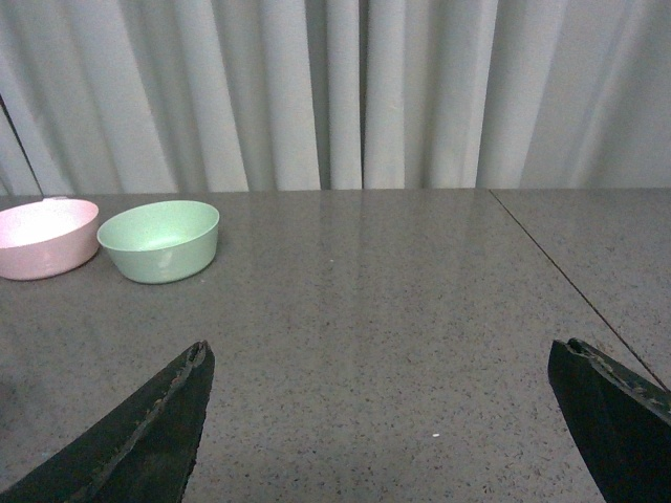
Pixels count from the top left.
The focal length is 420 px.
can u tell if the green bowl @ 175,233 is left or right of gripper Left.
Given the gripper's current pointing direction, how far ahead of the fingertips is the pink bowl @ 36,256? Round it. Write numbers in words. Twenty-six centimetres.
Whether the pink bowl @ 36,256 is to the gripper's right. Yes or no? No.
